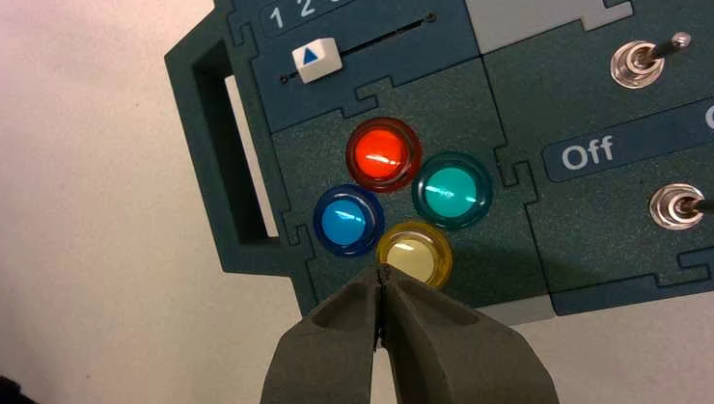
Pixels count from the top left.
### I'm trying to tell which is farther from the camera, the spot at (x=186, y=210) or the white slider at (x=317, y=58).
spot at (x=186, y=210)

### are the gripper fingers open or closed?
nearly closed

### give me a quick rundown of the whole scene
A dark green and blue panel made of interlocking pieces lies on a pale surface, with a handle-like frame on its left side. It has a cluster of four coloured round buttons, a white slider with a blue triangle, and metal toggle switches on the right. Dark gripper fingers come in from the bottom of the view.

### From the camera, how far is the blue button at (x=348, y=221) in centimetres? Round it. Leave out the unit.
18

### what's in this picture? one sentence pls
A gripper reaching over a dark control panel with coloured round buttons, a slider and metal toggle switches, sitting on a pale surface.

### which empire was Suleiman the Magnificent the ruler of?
the Ottoman Empire

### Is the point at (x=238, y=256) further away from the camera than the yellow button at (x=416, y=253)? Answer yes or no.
Yes.

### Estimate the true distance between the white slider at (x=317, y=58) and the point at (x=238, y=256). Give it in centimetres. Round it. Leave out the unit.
10

